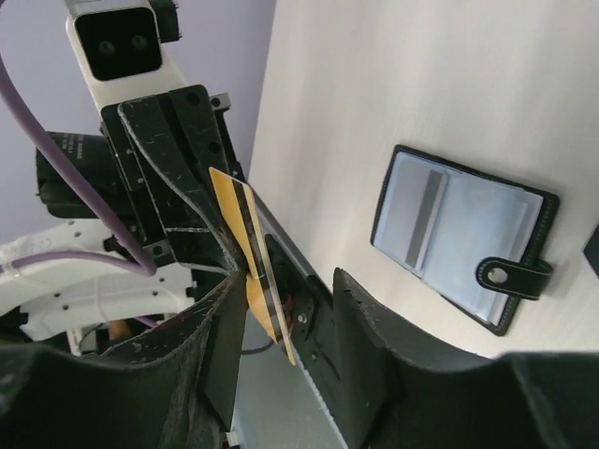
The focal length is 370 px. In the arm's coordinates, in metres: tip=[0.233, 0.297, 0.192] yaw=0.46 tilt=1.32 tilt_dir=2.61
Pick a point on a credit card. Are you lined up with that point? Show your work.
Credit card: pixel (241, 224)
Spot straight below the gripper: (524, 271)
Gap right in the picture: about -0.018 m
Gap up in the picture: about 0.022 m
Picture right, in the arm's axes = (cos(yaw), sin(yaw)) = (cos(0.46), sin(0.46)) = (0.896, 0.444)
Picture up, in the arm's axes = (-sin(yaw), cos(yaw)) = (-0.444, 0.896)
Move = gap right * picture right + gap up * picture up = -0.018 * (0.896, 0.444) + 0.022 * (-0.444, 0.896) = (-0.026, 0.012) m
Target = tip + move = (0.233, 0.297) + (-0.026, 0.012) = (0.207, 0.309) m
Length of the move = sqrt((-0.026)^2 + 0.012^2) = 0.029 m
Lined up (within 0.02 m)? 0.029 >= 0.02, so no
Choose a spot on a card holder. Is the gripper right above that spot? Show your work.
Card holder: pixel (463, 235)
Spot straight below the gripper: (524, 271)
Gap right in the picture: about -0.054 m
Gap up in the picture: about 0.024 m
Picture right, in the arm's axes = (cos(yaw), sin(yaw)) = (cos(0.46), sin(0.46)) = (0.896, 0.444)
Picture up, in the arm's axes = (-sin(yaw), cos(yaw)) = (-0.444, 0.896)
Move = gap right * picture right + gap up * picture up = -0.054 * (0.896, 0.444) + 0.024 * (-0.444, 0.896) = (-0.059, -0.002) m
Target = tip + move = (0.233, 0.297) + (-0.059, -0.002) = (0.174, 0.295) m
Length of the move = sqrt((-0.059)^2 + (-0.002)^2) = 0.059 m
Lined up (within 0.02 m)? 0.059 >= 0.02, so no
